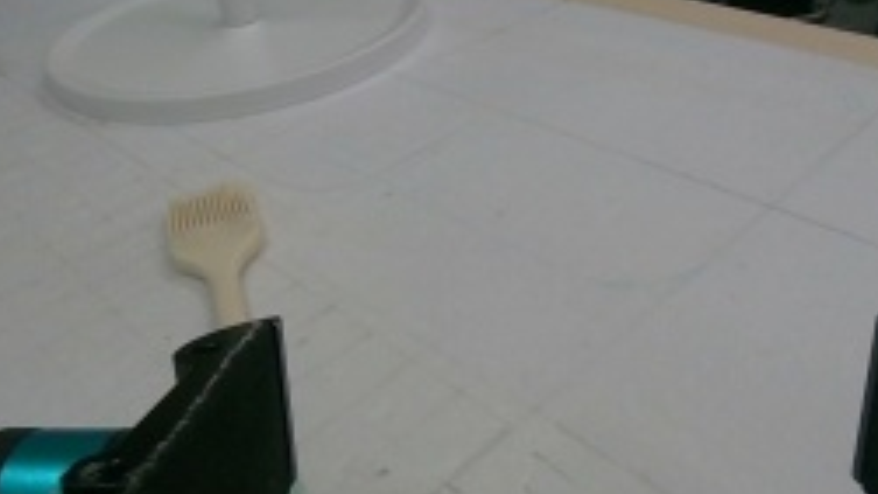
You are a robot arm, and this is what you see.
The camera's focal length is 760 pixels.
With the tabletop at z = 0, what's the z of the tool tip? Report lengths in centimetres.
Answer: about 6.9 cm
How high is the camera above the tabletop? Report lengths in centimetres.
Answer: about 14.8 cm
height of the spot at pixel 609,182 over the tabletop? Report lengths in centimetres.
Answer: about 0.0 cm
